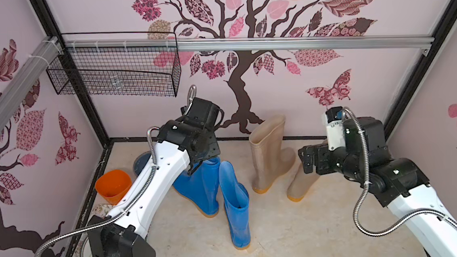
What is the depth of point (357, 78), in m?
1.09
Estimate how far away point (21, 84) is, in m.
0.74
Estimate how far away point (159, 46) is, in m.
0.93
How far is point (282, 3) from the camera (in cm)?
87.1
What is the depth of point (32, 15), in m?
0.83
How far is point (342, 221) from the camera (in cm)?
99.2
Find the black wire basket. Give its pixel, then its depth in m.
(94, 63), 0.966 m
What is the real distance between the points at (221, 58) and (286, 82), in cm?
25.7
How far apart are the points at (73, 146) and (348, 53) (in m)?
1.01
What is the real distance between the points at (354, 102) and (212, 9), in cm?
65.7
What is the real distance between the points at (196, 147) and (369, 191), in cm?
33.4
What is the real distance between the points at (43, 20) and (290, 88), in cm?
81.8
